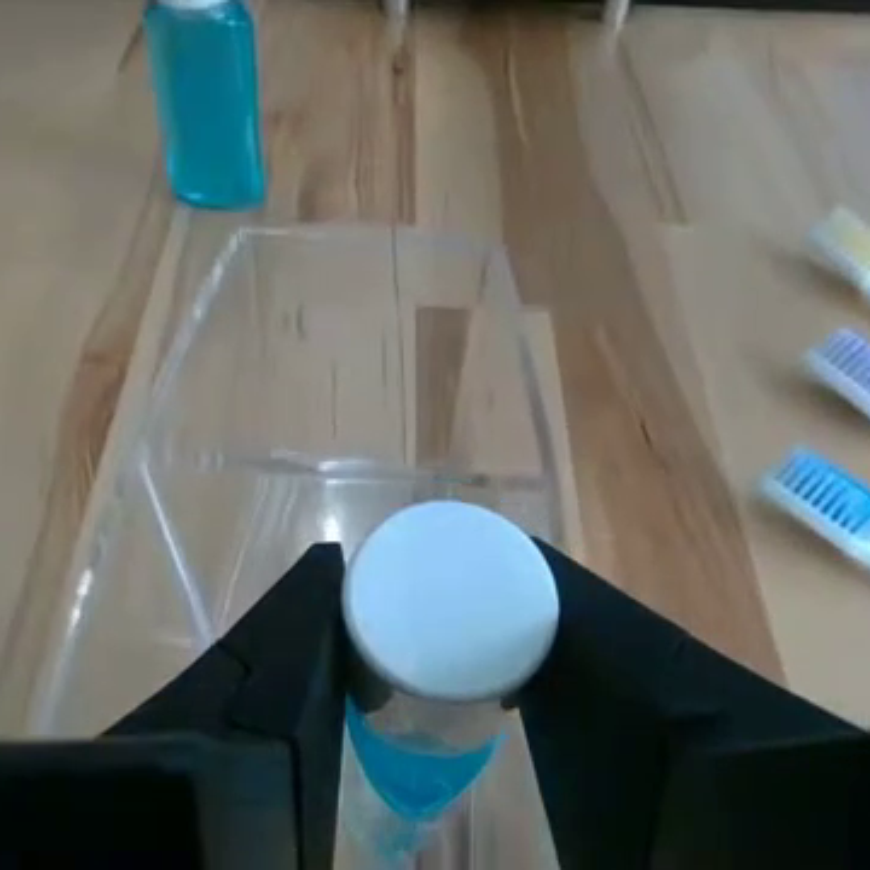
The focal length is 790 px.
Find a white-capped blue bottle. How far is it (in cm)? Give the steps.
Pixel: (204, 64)
Opposite edges: (161, 107), (257, 100)
Size in the image = √((257 - 161)² + (107 - 100)²) = 96 px
Physical size ≈ 3.2 cm
Distance = focal length · physical size / size in the image = 790 · 3.2 / 96 = 26.3 cm
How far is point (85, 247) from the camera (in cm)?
27.0
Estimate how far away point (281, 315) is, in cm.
25.2
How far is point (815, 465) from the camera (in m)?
0.204
